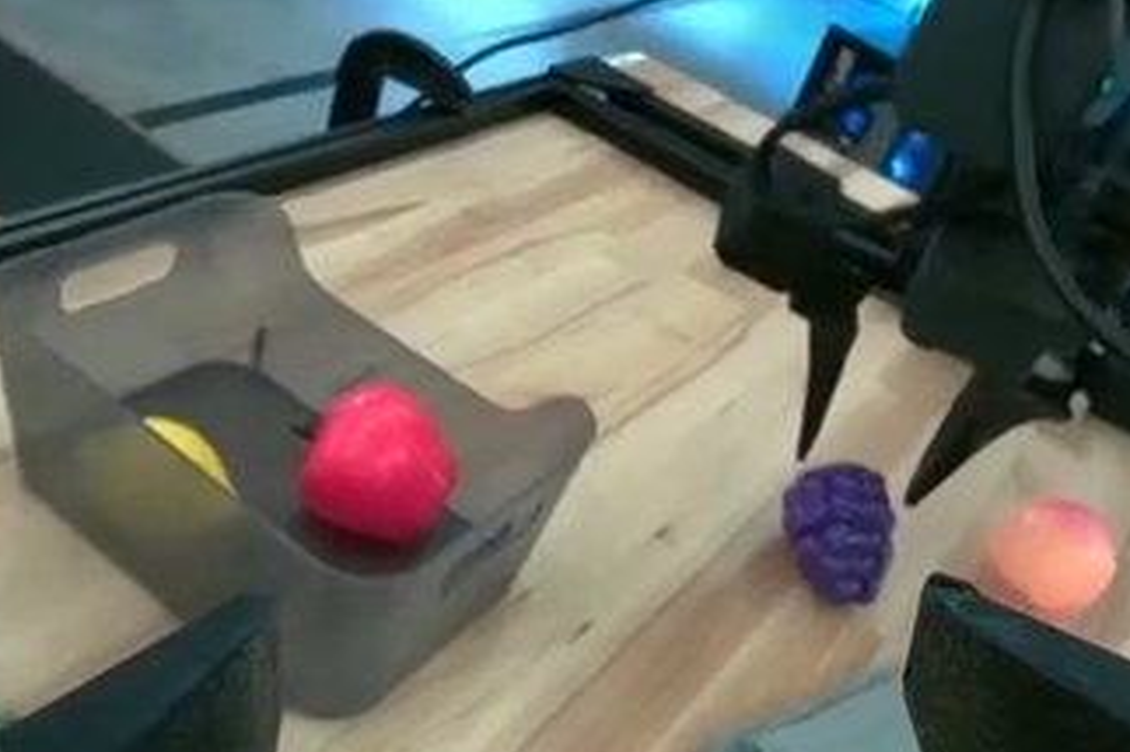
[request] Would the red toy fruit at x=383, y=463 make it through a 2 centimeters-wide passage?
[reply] no
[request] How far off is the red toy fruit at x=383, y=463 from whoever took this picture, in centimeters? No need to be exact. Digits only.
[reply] 42
